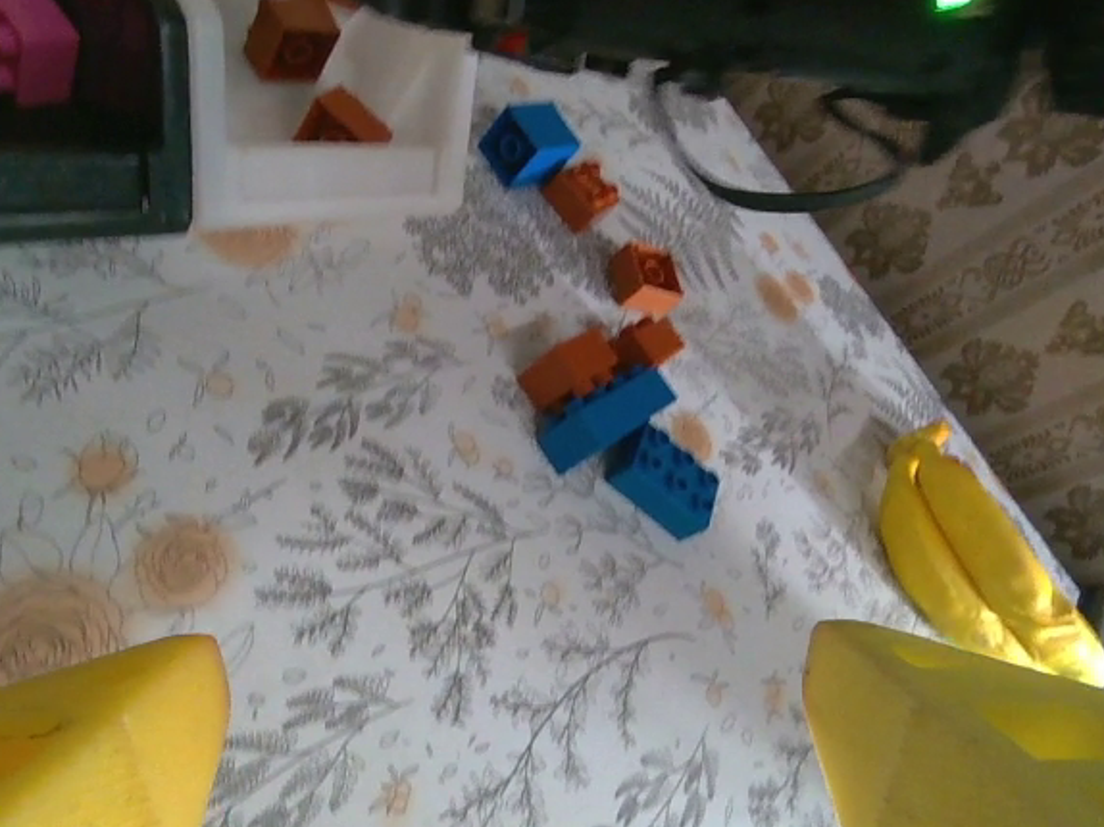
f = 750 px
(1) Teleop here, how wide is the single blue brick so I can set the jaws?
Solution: 4.8 cm
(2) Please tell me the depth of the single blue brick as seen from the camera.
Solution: 39.4 cm
